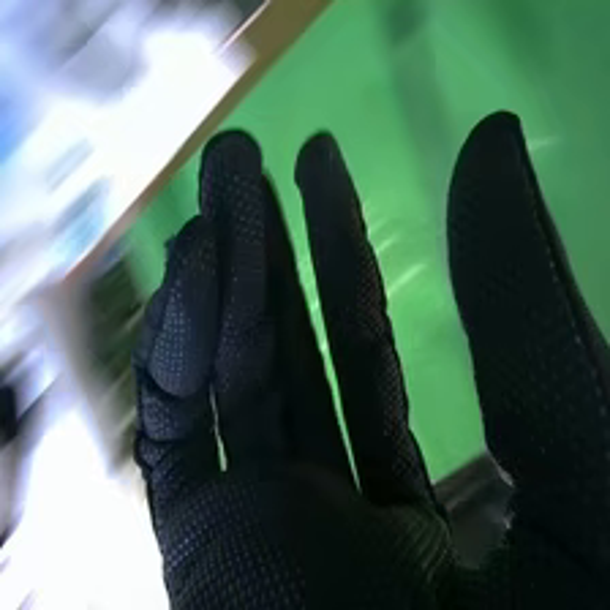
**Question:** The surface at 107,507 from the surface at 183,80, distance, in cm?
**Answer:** 311.2 centimetres

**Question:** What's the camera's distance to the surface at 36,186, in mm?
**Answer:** 260 millimetres

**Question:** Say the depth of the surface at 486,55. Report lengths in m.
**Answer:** 1.087 metres

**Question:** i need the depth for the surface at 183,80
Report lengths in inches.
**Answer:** 11.7 inches

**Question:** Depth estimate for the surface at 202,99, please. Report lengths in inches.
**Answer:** 13.9 inches

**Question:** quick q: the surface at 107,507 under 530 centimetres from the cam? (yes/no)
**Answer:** Yes

